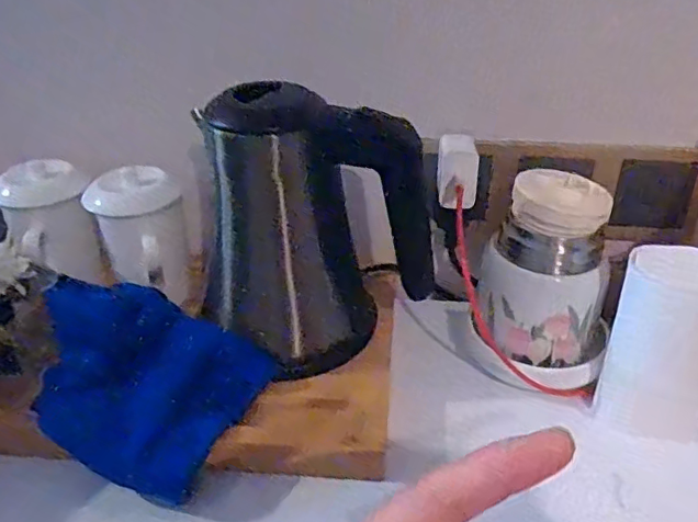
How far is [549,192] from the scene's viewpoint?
0.451 metres

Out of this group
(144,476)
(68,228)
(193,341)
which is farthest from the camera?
(68,228)

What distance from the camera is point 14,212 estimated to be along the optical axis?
52.4cm

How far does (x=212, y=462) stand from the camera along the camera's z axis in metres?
0.416

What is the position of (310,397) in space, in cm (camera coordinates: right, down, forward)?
(-2.8, 9.9, 44.1)

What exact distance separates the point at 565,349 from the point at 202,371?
0.915ft

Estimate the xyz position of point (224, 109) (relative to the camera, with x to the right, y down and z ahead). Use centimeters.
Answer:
(-8.4, -10.3, 41.3)

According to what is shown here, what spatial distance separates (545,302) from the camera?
46.5 centimetres

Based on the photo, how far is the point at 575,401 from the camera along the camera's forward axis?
481 mm

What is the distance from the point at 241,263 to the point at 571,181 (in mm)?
264

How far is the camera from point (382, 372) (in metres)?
0.489

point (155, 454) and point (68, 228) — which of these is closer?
point (155, 454)

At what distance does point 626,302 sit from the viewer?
0.438m

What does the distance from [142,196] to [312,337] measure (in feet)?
0.622

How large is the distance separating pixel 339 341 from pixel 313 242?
0.083m

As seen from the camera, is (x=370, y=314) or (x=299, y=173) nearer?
(x=299, y=173)

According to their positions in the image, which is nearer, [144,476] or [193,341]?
[144,476]

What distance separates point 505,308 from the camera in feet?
1.557

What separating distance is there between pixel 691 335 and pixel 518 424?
14.0cm

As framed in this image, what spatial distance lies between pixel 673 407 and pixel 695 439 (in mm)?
29

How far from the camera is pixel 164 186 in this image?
1.699ft

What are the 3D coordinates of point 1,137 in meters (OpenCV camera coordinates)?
(-0.395, -0.140, 0.696)

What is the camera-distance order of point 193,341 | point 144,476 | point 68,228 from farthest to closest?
point 68,228 > point 193,341 > point 144,476
